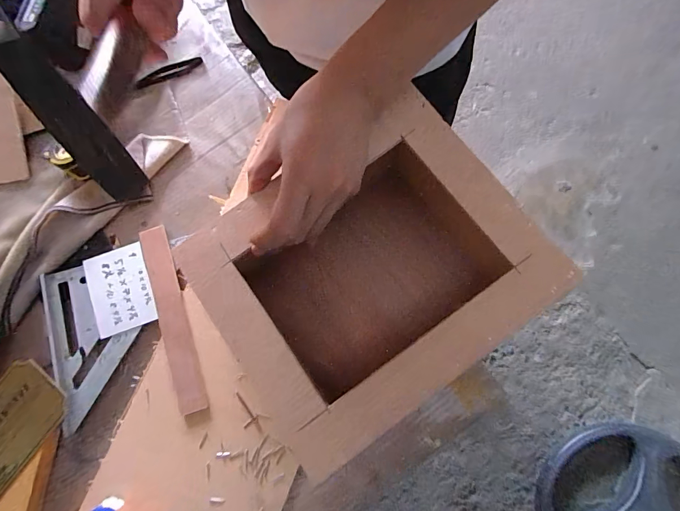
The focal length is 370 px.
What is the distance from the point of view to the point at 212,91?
481mm

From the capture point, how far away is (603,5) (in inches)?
52.32

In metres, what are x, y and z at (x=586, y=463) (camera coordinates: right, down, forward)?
(0.697, 0.587, 1.037)

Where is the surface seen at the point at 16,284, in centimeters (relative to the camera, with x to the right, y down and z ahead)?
(-37.7, 3.4, 42.7)

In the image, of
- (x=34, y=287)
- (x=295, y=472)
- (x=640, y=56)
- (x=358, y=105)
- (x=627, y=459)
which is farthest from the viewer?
(x=640, y=56)

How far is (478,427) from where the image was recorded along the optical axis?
1116 millimetres

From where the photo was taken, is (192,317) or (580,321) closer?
(192,317)

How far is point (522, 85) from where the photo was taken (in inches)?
49.70

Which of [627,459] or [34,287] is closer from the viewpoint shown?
[34,287]

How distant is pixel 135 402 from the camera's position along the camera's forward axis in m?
0.407

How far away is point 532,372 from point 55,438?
3.741 feet

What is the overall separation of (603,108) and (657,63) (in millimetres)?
273

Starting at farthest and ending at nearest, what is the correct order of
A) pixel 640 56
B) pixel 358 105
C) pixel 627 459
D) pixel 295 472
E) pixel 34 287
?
pixel 640 56, pixel 627 459, pixel 34 287, pixel 295 472, pixel 358 105

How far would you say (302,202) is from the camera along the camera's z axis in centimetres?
25.3

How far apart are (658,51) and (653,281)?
31.72 inches

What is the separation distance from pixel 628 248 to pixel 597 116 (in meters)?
0.453

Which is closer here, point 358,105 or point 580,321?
point 358,105

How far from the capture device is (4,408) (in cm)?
39.9

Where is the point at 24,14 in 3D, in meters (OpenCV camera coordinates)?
(-0.381, -0.290, 0.443)

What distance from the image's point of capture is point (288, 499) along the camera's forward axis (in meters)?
0.378

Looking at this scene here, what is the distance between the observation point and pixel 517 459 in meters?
1.078

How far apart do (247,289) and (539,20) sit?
5.046 feet

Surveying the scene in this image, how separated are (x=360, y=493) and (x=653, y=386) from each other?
1.156 meters
